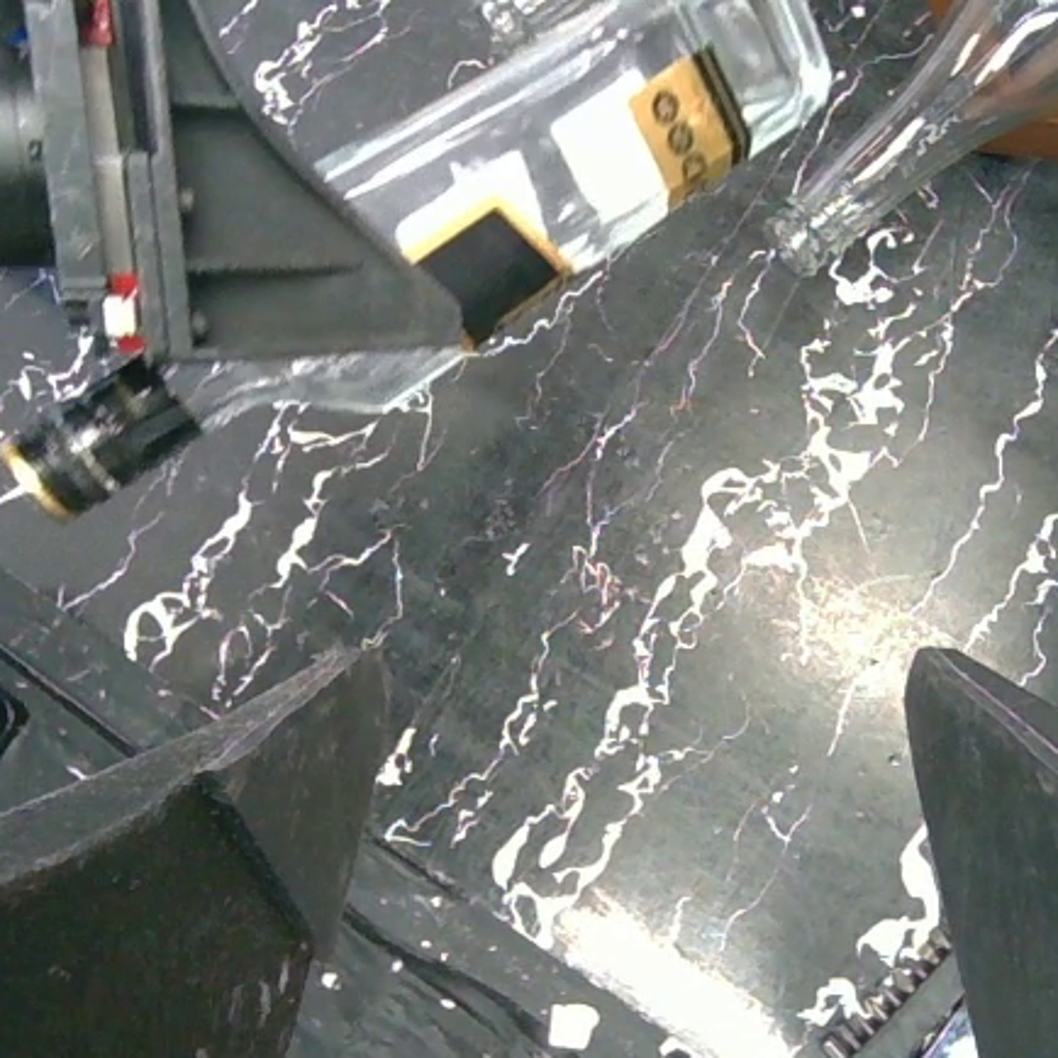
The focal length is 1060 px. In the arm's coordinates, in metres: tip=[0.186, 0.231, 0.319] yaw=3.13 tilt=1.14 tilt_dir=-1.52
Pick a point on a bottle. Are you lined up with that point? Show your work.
Bottle: at (1025, 57)
Where the gripper would land, going straight down: (749, 763)
Error right in the image ~ 0.120 m
Error up in the image ~ 0.258 m
Image right, in the arm's axes = (cos(yaw), sin(yaw)) = (cos(3.13), sin(3.13)) = (-1.000, 0.012)
Image up, in the arm's axes = (-sin(yaw), cos(yaw)) = (-0.012, -1.000)
Move = error right * image right + error up * image up = 0.120 * (-1.000, 0.012) + 0.258 * (-0.012, -1.000) = (-0.123, -0.257) m
New position = tip + move = (0.186, 0.231) + (-0.123, -0.257) = (0.063, -0.026) m
Distance to move = sqrt((-0.123)**2 + (-0.257)**2) = 0.285 m
Lined up (within 0.02 m)? 0.285 >= 0.02, so no
